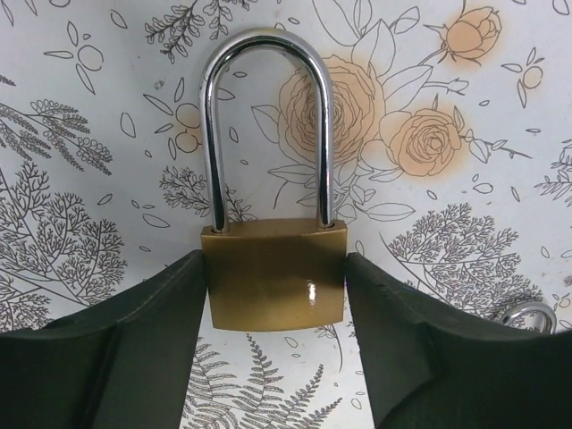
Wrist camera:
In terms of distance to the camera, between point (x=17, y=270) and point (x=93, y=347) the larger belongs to point (x=17, y=270).
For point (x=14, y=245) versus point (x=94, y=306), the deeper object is point (x=14, y=245).
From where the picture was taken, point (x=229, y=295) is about 5.7 in away.
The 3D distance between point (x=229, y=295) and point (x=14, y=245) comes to 3.6 in.
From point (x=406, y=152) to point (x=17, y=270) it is 6.7 in.
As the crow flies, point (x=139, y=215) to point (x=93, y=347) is 3.4 in.
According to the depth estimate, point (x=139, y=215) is 5.6 in from the camera.
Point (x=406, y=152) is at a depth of 5.4 in.
